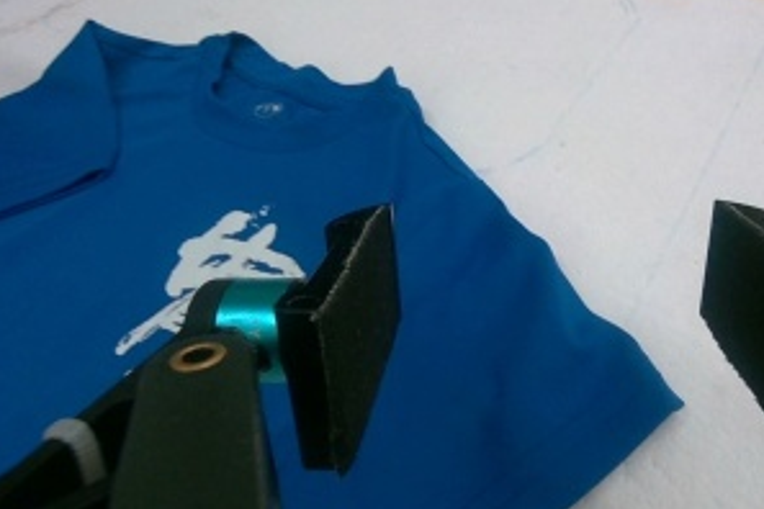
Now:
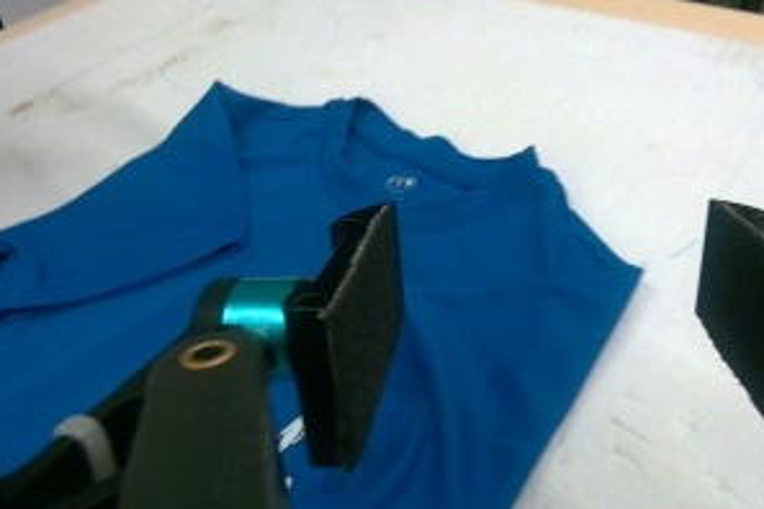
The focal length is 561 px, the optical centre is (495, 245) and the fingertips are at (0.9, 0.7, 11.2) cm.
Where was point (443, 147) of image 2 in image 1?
[315, 76]
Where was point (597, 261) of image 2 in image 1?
[448, 169]
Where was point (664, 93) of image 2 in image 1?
[533, 19]
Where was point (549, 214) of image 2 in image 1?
[404, 129]
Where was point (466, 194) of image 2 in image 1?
[328, 114]
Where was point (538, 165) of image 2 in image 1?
[395, 84]
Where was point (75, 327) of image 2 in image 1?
out of view
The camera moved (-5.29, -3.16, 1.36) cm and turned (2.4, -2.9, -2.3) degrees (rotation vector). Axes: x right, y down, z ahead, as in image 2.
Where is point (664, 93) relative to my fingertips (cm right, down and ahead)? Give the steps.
Match in image 1: (533, 19)
Lens distortion: small
Without the rotation = (533, 19) rotated by (-2.4, 2.9, 2.3) degrees = (569, 47)
Parallax in x = 569 − 664 = -95 px
Pixels from centre = 569 − 495 = 74 px
Depth = (focal length × move right − pixels from centre × move ahead) ÷ parallax = (561 × (-5.29) − 74 × 1.36) ÷ (-95) = (-2967.69 − 100.64) ÷ (-95) = -3068.33 ÷ (-95) = 32.3 cm
Right of the camera = (x − centre x) × depth ÷ focal length = (664 − 495) × 32.3 ÷ 561 = 9.7 cm
Down from the camera = (y − centre y) × depth ÷ focal length = (93 − 245) × 32.3 ÷ 561 = -8.8 cm
From the fingertips = (right, down, depth) − fingertips = (9.7, -8.8, 32.3) − (0.9, 0.7, 11.2) = (8.8, -9.5, 21.1) cm
Would the fingertips close on that exact spot? no
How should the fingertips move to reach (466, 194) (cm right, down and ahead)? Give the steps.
Match in image 1: (328, 114)
Lens distortion: small
Without the rotation = (328, 114) rotated by (-2.4, 2.9, 2.3) degrees = (365, 134)
Parallax in x = 365 − 466 = -101 px
Pixels from centre = 365 − 495 = -130 px
Depth = (focal length × move right − pixels from centre × move ahead) ÷ parallax = (561 × (-5.29) − (-130) × 1.36) ÷ (-101) = (-2967.69 − (-176.8)) ÷ (-101) = -2790.89 ÷ (-101) = 27.6 cm
Right of the camera = (x − centre x) × depth ÷ focal length = (466 − 495) × 27.6 ÷ 561 = -1.4 cm
Down from the camera = (y − centre y) × depth ÷ focal length = (194 − 245) × 27.6 ÷ 561 = -2.5 cm
From the fingertips = (right, down, depth) − fingertips = (-1.4, -2.5, 27.6) − (0.9, 0.7, 11.2) = (-2.3, -3.2, 16.4) cm
Would the fingertips close on that exact spot? no
